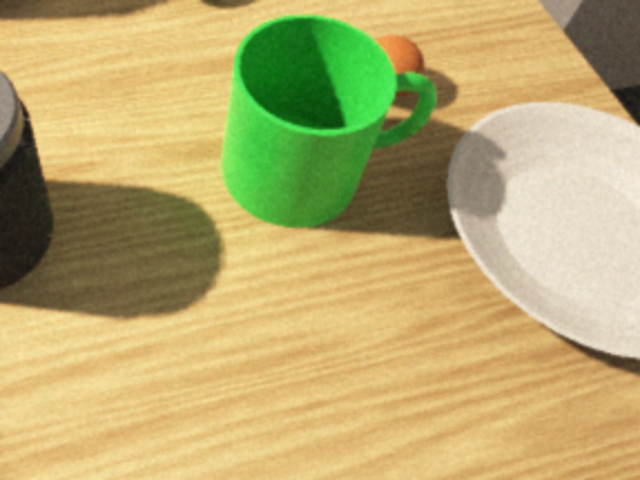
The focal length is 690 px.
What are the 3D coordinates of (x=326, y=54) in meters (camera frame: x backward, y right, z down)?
(-0.406, 0.004, -0.109)

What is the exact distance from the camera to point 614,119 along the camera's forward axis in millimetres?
478

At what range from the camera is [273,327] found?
390mm

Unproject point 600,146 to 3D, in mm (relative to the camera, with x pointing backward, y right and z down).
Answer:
(-479, 175, -63)

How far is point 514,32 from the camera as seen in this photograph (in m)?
0.541

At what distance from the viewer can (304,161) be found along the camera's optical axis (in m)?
0.362

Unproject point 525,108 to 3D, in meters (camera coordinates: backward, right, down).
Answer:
(-0.470, 0.129, -0.087)

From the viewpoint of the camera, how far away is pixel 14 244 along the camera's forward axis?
0.335m

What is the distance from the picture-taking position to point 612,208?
0.468m

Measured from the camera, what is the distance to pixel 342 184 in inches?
15.50

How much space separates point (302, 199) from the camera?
1.293 ft

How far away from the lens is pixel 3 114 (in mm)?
287
